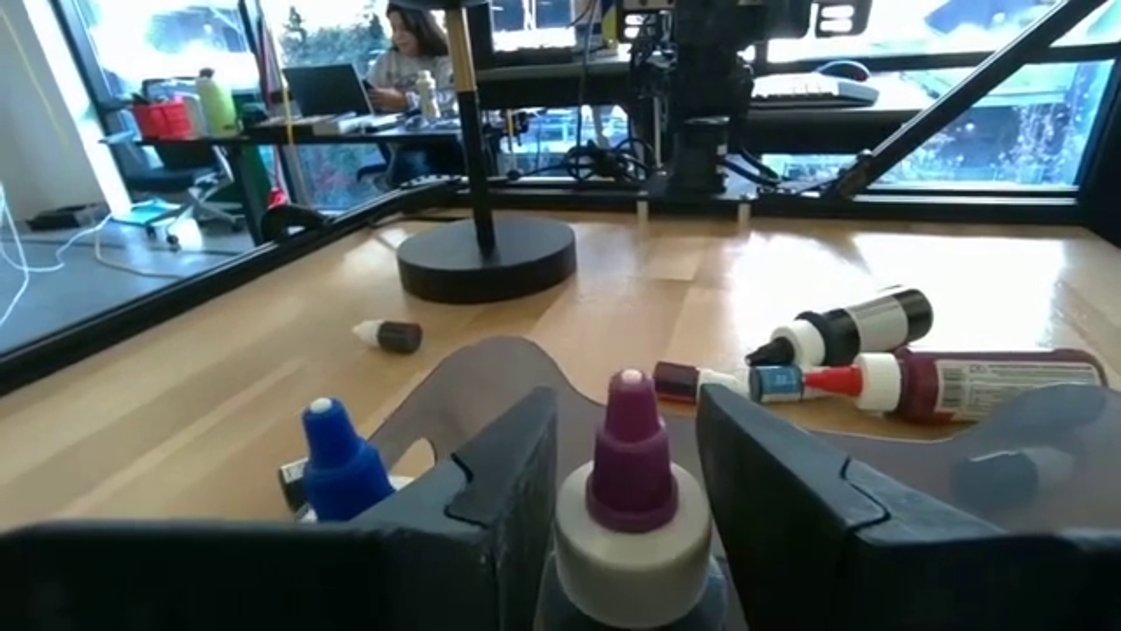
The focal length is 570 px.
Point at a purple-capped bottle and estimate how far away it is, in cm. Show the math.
Pixel: (631, 500)
Edges: (557, 500), (706, 500)
Apparent span = 706 - 557 = 149 px
Real span ≈ 2.4 cm
Depth = focal length × real span / apparent span = 570 × 2.4 / 149 = 9.2 cm
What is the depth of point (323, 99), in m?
2.317
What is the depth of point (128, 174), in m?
4.335
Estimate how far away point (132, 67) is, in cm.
403.7
